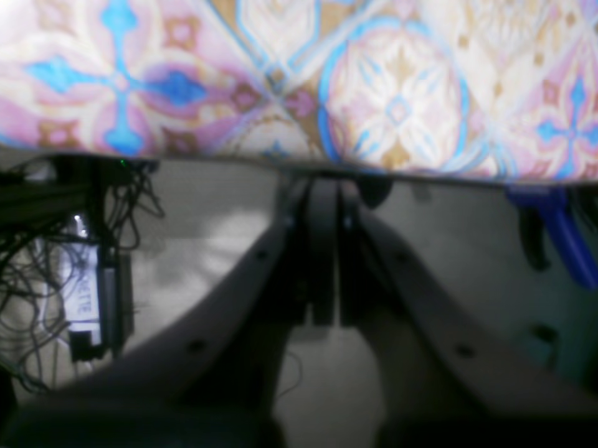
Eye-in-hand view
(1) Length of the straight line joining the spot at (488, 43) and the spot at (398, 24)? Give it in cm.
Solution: 5.7 cm
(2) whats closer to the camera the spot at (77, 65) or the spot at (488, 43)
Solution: the spot at (77, 65)
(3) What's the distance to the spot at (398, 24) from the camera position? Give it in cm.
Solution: 16.7 cm
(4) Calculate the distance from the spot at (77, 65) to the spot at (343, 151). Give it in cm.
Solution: 11.4 cm
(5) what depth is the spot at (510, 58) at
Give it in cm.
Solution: 18.4 cm
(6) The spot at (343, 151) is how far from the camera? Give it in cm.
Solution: 17.0 cm
